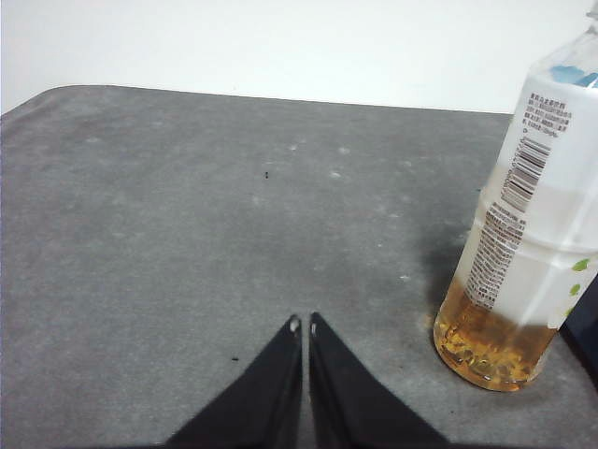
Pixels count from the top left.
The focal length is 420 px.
I'd like to know how much farther pixel (443, 407) is than the jasmine bottle at (522, 235) from where the camera is.

Around 4.1 cm

I'd like to know how much farther pixel (66, 19) is than pixel (78, 296) from where the camera is.

Around 33.7 cm

I'd like to know how much farther pixel (231, 253) is than pixel (370, 385) from where the camera is.

Around 26.2 cm

I'd like to know how much farther pixel (348, 157) is than pixel (445, 416) from where the camera is.

Around 28.8 cm

For the log: distance between the jasmine bottle at (522, 235) and pixel (443, 407)?

Around 10.9 cm

